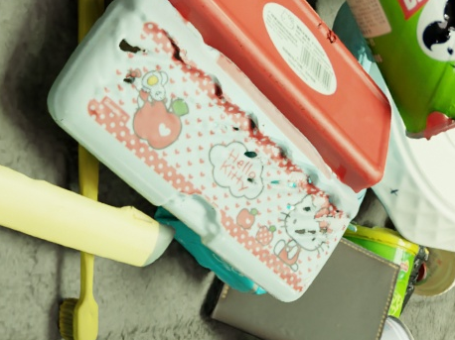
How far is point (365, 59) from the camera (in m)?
0.633
